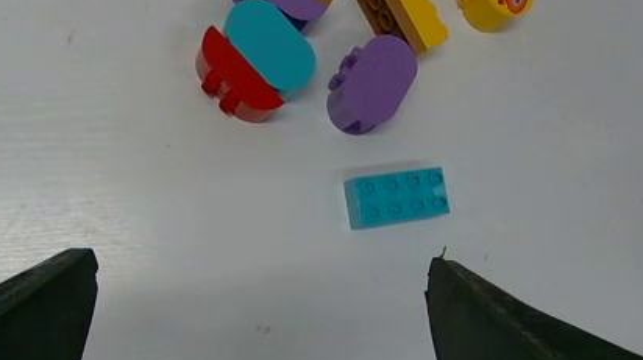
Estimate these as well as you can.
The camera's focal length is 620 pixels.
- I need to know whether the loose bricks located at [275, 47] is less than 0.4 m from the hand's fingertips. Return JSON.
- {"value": true}
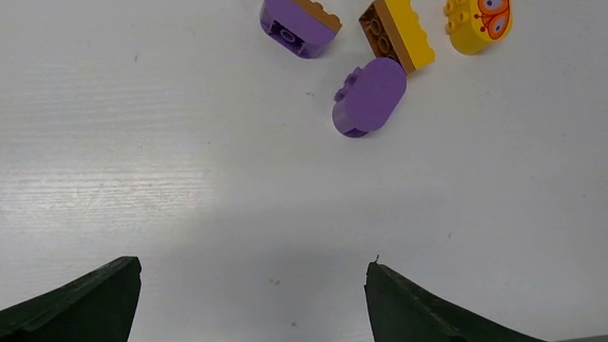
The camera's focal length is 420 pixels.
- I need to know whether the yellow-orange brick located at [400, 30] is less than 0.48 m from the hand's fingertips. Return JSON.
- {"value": true}
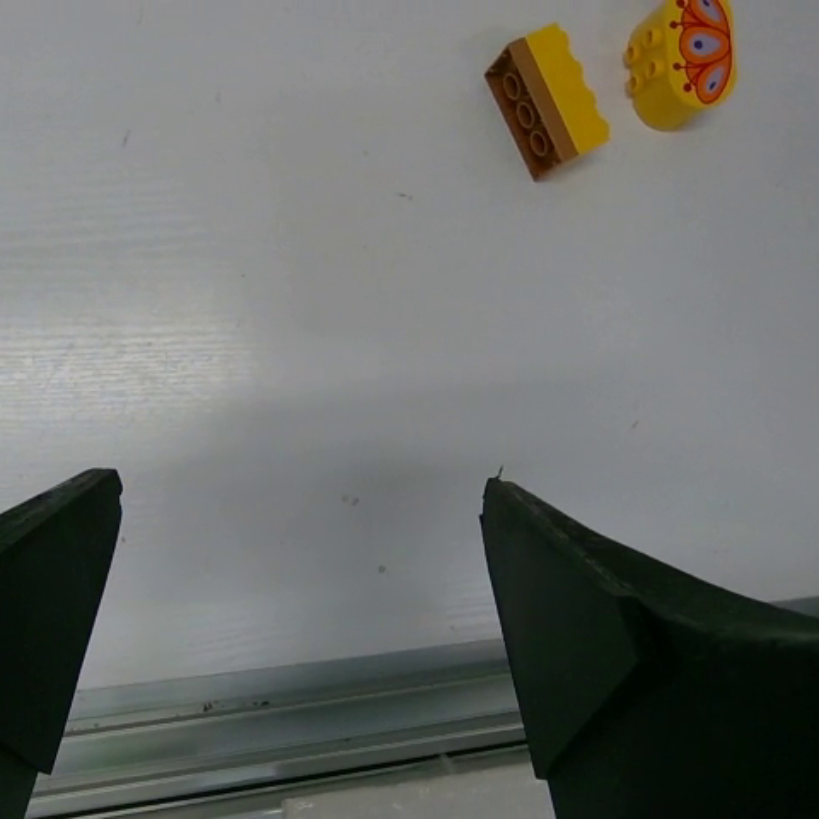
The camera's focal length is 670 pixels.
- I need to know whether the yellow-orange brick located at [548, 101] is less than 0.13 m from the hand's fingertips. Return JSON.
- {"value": false}
